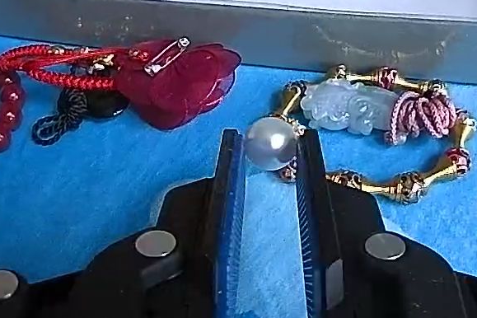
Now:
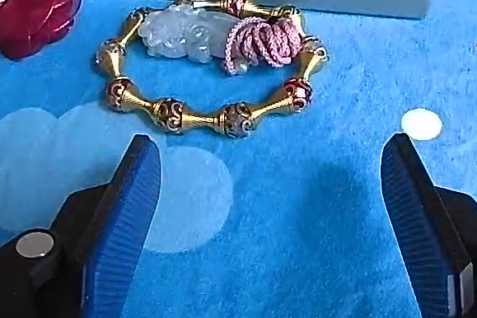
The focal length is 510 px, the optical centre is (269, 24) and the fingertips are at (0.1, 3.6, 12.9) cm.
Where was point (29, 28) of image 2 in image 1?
[188, 100]
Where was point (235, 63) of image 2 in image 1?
[397, 135]
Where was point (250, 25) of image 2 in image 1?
[409, 100]
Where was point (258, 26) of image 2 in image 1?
[419, 101]
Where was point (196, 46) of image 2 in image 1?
[360, 120]
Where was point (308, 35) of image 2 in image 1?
[458, 107]
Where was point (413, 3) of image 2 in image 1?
out of view
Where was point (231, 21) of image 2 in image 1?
[390, 95]
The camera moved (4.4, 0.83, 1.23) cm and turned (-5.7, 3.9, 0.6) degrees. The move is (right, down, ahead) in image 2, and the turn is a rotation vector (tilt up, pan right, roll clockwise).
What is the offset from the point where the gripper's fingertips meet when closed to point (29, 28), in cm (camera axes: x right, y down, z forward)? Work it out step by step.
Match in image 1: (188, 100)
Lens distortion: too large to triangulate
Estimated depth: about 16.5 cm
Right of the camera: about -8.5 cm
Down from the camera: about 0.1 cm
From the fingertips = (right, down, depth) - fingertips = (-8.5, 0.1, 16.5) - (0.1, 3.6, 12.9) = (-8.6, -3.5, 3.6) cm
If I closed now, would that point be between the fingertips? no
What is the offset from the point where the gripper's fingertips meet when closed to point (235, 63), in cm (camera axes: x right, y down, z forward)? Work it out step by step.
Match in image 1: (397, 135)
Lens distortion: small
Without the rotation = (397, 135) rotated by (5.7, -3.9, -0.6) degrees = (360, 80)
Shift in x = 360 - 235 = 125 px
Pixels from centre = 360 - 269 = 91 px
Depth = (focal length * move right - pixels from centre * move ahead) / shift = (510 * 4.4 - 91 * 1.23) / 125 = (2244 - 111.93) / 125 = 2132.07 / 125 = 17.1 cm
Right of the camera = (x - centre x) * depth / focal length = (235 - 269) * 17.1 / 510 = -1.1 cm
Down from the camera = (y - centre y) * depth / focal length = (63 - 24) * 17.1 / 510 = 1.3 cm
From the fingertips = (right, down, depth) - fingertips = (-1.1, 1.3, 17.1) - (0.1, 3.6, 12.9) = (-1.2, -2.3, 4.2) cm
If I closed now, would that point be between the fingertips? no
